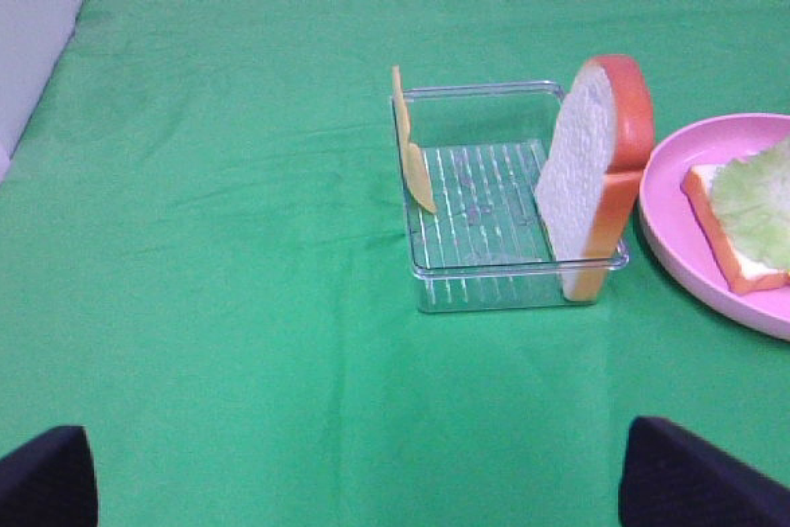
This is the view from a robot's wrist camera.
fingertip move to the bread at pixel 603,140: right: 13.9 cm, up: 2.1 cm, forward: 26.9 cm
